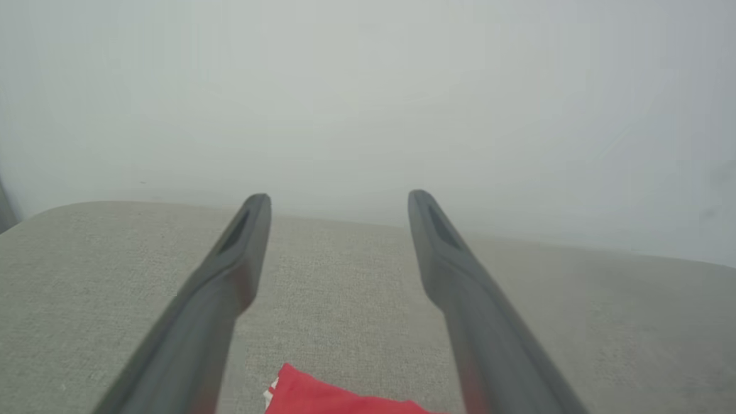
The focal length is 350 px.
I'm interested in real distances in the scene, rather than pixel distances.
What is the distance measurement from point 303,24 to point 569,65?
17.15 inches

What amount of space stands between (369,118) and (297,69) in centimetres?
14.2

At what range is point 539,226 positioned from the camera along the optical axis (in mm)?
706

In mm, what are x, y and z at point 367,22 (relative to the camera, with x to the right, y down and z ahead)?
(-1, -286, 515)

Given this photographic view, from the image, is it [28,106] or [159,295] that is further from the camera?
[28,106]

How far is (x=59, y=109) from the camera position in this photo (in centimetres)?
56.4

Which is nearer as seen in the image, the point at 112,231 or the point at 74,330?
the point at 74,330

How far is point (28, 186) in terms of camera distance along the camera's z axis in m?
0.640

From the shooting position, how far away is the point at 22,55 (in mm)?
517

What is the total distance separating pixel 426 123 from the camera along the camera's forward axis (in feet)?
1.954

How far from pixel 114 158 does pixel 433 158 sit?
58.2 centimetres

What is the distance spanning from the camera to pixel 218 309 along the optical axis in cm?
7.0

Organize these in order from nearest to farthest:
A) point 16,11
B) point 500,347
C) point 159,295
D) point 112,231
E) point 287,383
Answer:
point 500,347 → point 287,383 → point 159,295 → point 112,231 → point 16,11

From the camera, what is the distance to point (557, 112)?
595 millimetres

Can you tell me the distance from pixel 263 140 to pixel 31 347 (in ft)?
1.377

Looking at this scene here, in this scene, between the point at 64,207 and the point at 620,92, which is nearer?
the point at 64,207

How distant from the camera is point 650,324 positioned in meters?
0.380

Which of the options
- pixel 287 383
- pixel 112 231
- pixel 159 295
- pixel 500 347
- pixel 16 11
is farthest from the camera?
pixel 16 11

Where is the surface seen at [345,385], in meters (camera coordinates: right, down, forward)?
(-0.017, 0.133, 0.270)

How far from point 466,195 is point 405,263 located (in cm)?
29.9

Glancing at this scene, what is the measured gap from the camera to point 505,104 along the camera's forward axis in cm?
58.4

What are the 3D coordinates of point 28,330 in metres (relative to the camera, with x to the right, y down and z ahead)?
(-0.271, 0.100, 0.267)

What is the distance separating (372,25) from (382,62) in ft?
0.188
